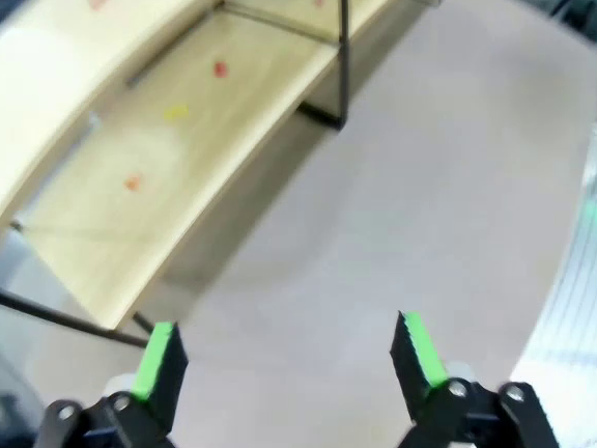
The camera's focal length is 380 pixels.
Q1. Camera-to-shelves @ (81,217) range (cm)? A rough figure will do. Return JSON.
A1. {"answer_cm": 36}

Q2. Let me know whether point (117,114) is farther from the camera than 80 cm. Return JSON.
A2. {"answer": false}

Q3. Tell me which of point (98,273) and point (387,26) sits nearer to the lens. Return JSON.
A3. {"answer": "point (98,273)"}

